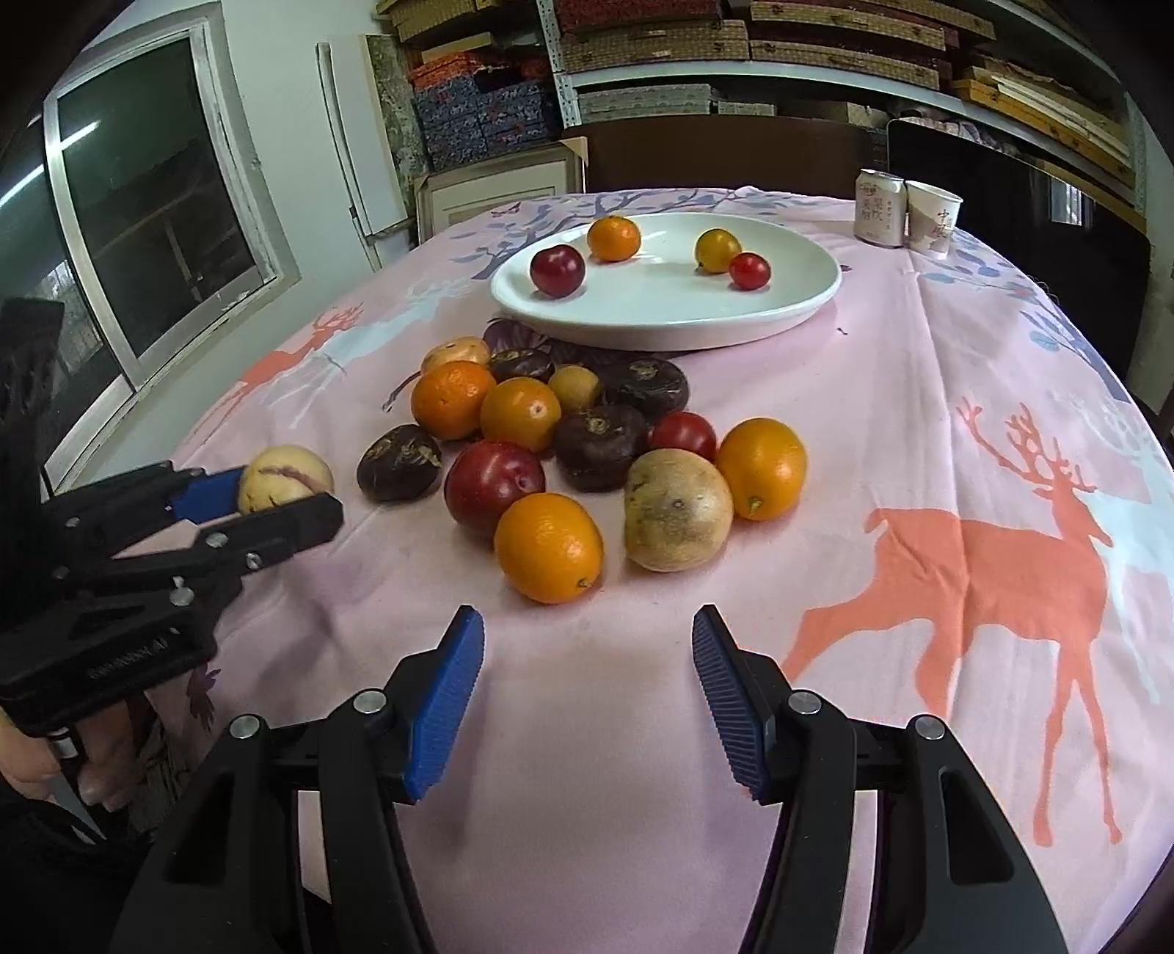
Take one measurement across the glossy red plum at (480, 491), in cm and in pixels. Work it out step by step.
Actual size: about 3.7 cm
Opposite edges: (453, 517), (526, 450)
Size in pixels = sqrt((526 - 453)^2 + (517 - 450)^2) = 99 px
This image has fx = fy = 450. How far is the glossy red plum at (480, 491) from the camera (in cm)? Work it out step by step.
Distance from the camera = focal length * actual size / size in pixels = 450 * 3.7 / 99 = 16.8 cm
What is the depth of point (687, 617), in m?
0.142
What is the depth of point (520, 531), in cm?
14.1
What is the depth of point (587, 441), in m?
0.185
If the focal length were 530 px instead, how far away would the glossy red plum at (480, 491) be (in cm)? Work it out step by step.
Distance from the camera = focal length * actual size / size in pixels = 530 * 3.7 / 99 = 19.8 cm
